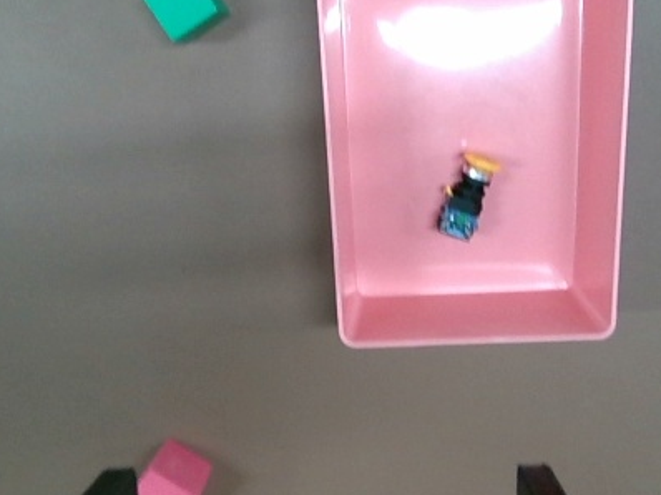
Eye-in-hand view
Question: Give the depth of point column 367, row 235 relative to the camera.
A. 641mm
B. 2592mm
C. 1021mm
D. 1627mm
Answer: A

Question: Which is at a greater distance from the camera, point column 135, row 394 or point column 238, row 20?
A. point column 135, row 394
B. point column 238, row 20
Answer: A

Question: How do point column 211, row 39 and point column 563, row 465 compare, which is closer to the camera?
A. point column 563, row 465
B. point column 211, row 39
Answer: B

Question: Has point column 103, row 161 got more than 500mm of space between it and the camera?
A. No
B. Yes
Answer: B

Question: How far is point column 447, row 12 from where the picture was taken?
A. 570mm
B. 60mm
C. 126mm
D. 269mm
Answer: A

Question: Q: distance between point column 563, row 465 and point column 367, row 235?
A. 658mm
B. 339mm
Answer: B

